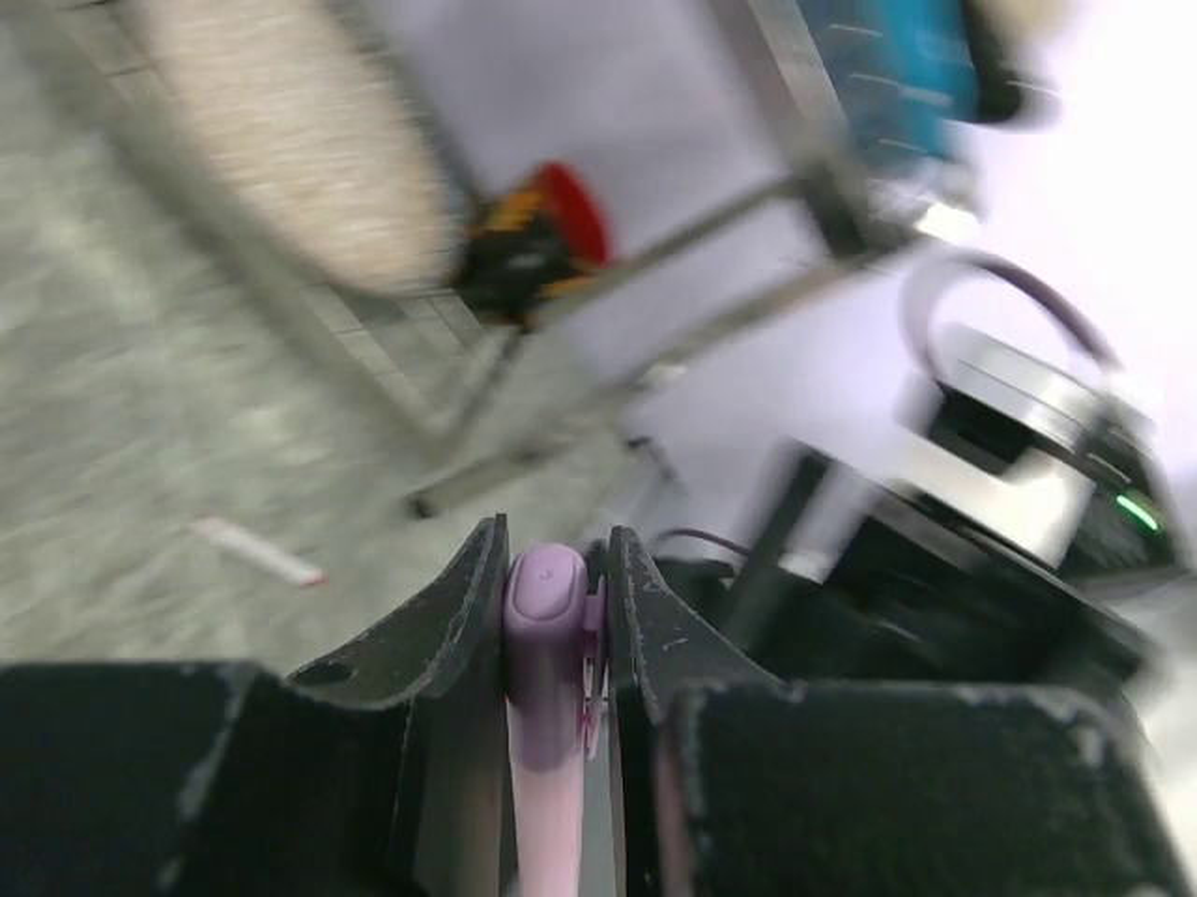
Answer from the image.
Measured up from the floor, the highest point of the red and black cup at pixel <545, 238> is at 6 inches.
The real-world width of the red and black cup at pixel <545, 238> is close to 4 inches.
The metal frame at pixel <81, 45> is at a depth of 15 inches.
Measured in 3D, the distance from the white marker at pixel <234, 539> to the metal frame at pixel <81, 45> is 11 inches.
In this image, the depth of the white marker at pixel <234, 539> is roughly 17 inches.
